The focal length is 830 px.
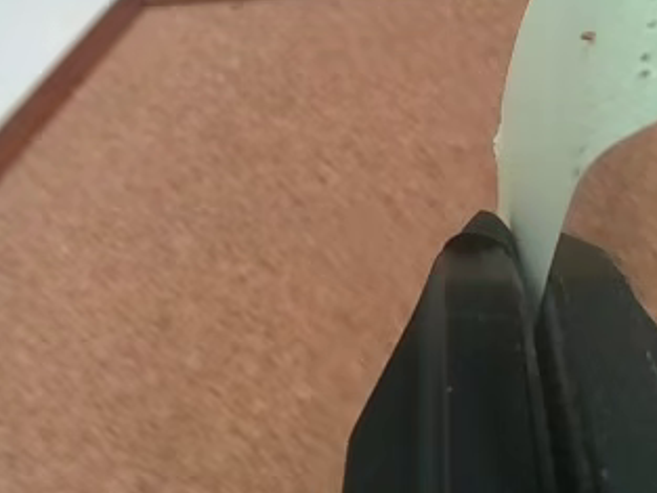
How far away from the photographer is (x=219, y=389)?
177 mm

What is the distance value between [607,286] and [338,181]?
0.442 ft

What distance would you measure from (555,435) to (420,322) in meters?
0.016

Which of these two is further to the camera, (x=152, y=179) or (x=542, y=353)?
(x=152, y=179)

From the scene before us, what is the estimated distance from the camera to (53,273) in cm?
22.5

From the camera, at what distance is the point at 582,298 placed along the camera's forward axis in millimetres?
73

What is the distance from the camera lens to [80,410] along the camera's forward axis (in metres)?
0.189

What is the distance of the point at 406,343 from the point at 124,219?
16.7 centimetres

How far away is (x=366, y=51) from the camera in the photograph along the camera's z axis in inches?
9.45

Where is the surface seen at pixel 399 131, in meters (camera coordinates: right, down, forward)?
(0.018, -0.029, 0.209)

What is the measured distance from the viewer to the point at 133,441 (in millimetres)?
177

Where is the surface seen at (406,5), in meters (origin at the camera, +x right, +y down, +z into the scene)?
(0.024, -0.074, 0.249)

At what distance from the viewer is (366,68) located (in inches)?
9.22

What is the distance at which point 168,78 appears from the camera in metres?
0.272

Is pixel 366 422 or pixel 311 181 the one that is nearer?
pixel 366 422

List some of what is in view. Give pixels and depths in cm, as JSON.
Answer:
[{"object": "note", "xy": [637, 30], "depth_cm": 7.8}]

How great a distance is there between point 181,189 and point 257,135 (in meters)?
0.025

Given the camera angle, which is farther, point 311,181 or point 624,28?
point 311,181
